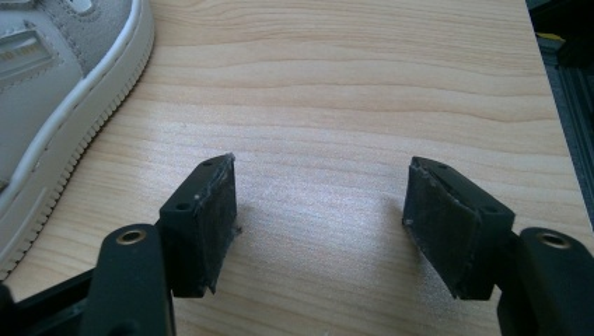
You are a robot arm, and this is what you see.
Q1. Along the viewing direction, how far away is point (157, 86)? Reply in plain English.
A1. Roughly 13.6 centimetres.

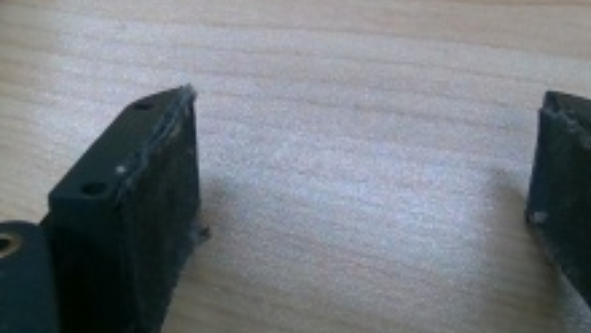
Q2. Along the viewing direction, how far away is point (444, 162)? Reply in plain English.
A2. Roughly 11.1 centimetres.

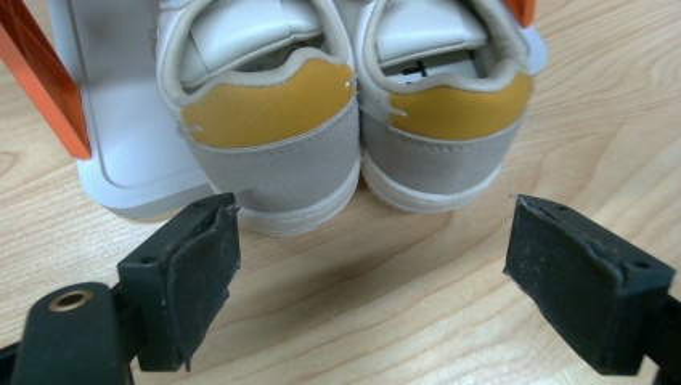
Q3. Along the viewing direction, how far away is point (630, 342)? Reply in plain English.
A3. Roughly 6.5 centimetres.

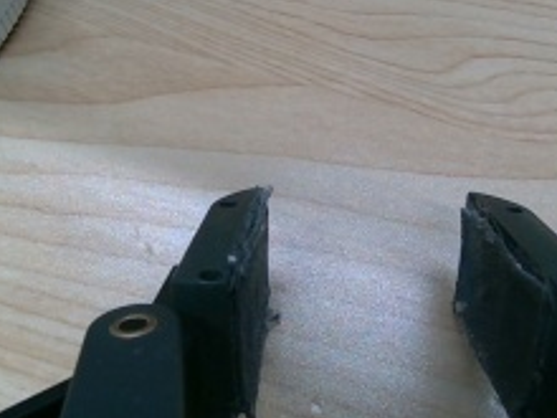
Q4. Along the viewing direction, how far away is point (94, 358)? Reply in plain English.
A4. Roughly 6.2 centimetres.

